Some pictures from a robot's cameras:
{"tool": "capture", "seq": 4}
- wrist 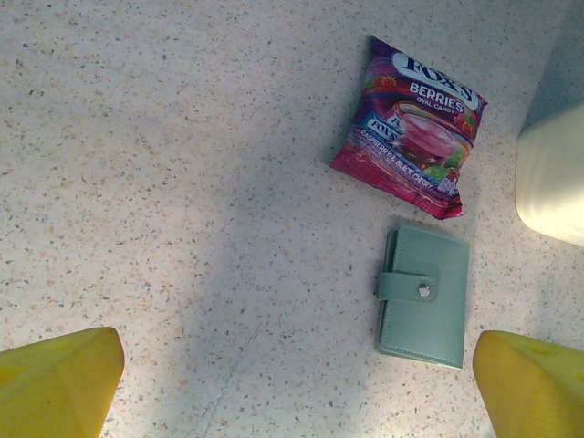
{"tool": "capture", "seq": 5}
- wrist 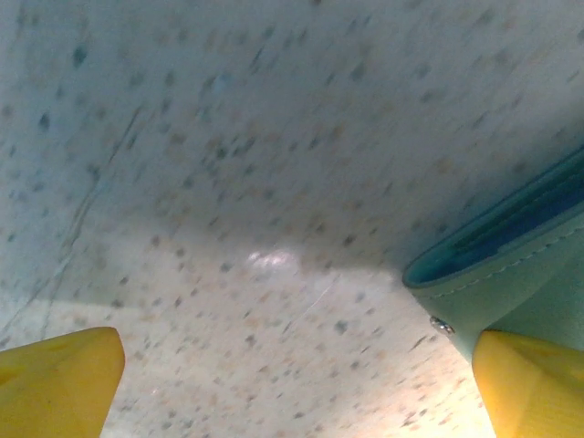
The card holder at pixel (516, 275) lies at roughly 3.3 inches from the camera.
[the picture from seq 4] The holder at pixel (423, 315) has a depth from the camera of 11.0 inches.
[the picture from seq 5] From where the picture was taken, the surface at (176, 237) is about 3.8 inches away.
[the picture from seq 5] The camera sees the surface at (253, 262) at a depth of 3.9 inches.
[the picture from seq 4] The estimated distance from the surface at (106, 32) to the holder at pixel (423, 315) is 13.4 inches.
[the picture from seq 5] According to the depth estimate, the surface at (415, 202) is 3.6 inches from the camera.
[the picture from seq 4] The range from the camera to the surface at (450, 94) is 12.7 inches.
